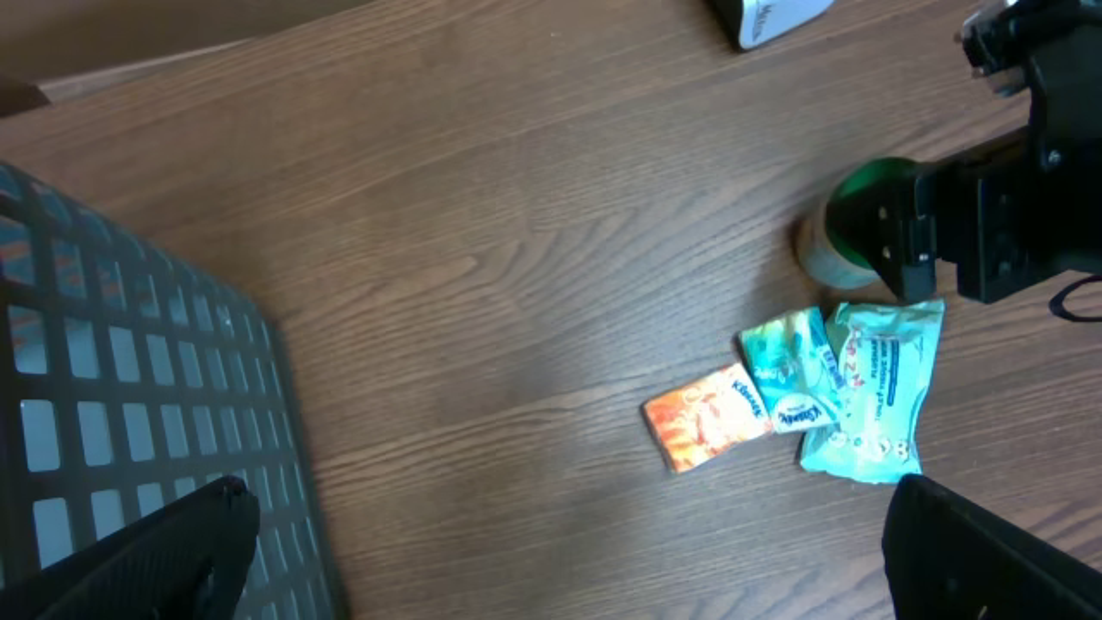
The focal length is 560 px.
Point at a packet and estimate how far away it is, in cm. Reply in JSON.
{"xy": [885, 336], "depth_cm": 37.5}
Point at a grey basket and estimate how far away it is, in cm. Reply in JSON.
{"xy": [147, 407], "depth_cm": 25.2}
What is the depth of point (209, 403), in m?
0.305
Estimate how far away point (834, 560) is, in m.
0.381
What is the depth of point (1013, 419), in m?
0.384
